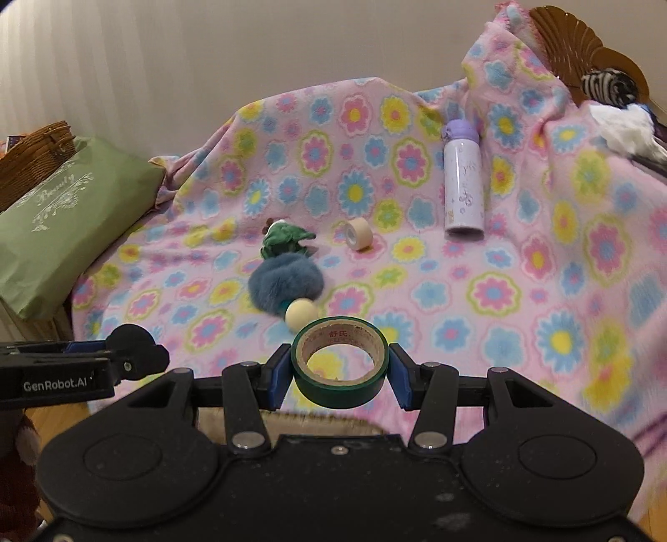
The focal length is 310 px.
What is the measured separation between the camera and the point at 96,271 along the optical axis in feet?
1.505

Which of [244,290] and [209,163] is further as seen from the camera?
[209,163]

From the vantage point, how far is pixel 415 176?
48.4cm

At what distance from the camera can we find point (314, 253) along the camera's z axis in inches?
20.10

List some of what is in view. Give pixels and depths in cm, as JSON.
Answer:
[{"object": "brown cardboard core", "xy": [339, 362], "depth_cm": 30.1}]

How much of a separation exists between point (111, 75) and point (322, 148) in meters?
0.621

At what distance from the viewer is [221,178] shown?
1.853 feet

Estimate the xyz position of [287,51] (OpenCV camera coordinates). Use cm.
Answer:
(-10.3, -42.4, 47.1)

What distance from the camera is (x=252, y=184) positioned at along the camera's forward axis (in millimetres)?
563

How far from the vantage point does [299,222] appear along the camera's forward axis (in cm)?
54.4

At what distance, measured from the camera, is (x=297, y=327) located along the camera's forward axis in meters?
0.346

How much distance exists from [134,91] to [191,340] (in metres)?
0.634

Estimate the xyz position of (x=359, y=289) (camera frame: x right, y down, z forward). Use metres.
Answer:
(0.023, 0.018, 0.403)

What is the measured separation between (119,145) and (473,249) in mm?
856

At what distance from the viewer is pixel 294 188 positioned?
0.533m

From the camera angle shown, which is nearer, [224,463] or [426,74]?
[224,463]

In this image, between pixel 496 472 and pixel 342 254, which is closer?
pixel 496 472

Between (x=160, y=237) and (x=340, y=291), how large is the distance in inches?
16.37
